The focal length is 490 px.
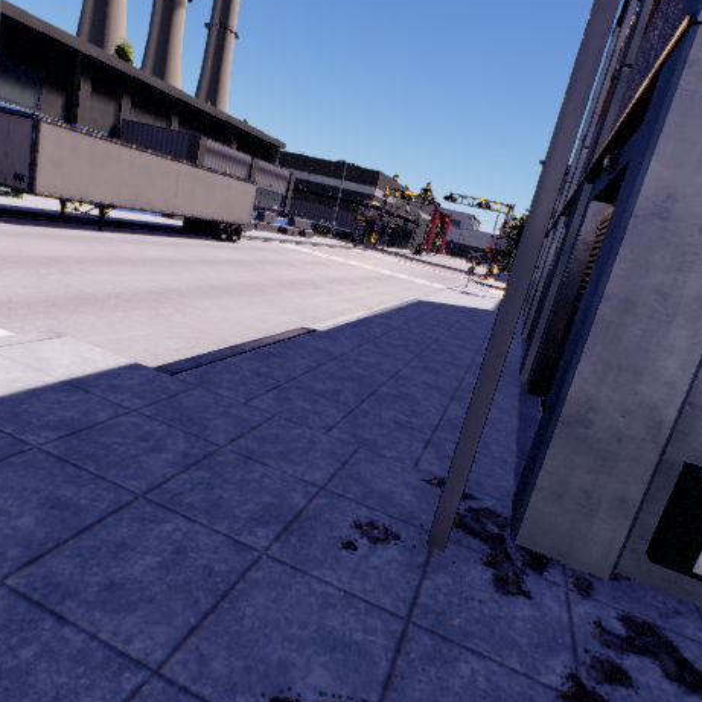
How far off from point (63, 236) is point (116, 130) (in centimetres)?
2770

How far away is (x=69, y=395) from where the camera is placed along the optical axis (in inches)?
232

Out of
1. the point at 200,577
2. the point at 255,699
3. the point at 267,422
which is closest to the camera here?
the point at 255,699

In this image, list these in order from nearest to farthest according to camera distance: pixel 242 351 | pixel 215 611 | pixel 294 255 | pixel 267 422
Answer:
pixel 215 611 < pixel 267 422 < pixel 242 351 < pixel 294 255

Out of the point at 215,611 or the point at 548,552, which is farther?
the point at 548,552

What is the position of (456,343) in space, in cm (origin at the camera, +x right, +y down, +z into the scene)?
(321, -25, 1476)

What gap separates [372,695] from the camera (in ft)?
9.99

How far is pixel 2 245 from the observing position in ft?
47.0

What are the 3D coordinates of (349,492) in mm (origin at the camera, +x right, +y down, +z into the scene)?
(-12, 1503, 5229)

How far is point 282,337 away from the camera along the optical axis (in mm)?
10626

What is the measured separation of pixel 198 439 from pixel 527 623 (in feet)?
12.3

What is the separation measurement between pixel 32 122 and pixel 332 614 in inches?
814

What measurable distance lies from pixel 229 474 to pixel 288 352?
484 centimetres

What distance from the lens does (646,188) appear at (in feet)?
13.4

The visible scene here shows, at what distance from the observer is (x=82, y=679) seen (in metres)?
2.75

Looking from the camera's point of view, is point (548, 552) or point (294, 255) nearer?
point (548, 552)

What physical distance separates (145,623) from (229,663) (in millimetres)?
607

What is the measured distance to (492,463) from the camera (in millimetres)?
6812

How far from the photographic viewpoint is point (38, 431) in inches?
197

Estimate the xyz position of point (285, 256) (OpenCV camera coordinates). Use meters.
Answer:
(-4.14, -6.05, 30.94)

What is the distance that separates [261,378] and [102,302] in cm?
541

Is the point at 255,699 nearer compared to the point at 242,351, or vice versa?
the point at 255,699

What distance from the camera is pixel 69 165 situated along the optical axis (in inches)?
757
